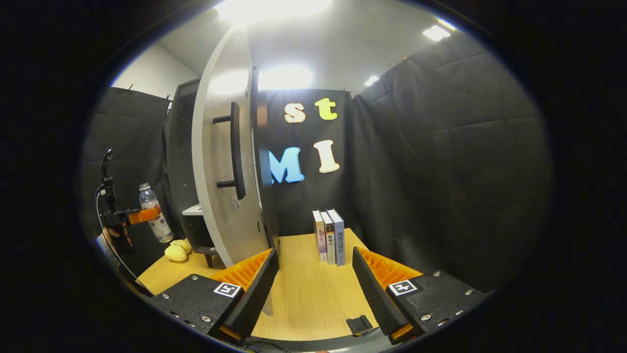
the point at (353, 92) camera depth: 44.2 cm
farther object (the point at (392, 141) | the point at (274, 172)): The point at (274, 172)
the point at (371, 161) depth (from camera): 37.2 cm
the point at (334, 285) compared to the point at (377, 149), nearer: The point at (334, 285)
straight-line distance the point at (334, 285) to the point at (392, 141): 31.7 cm
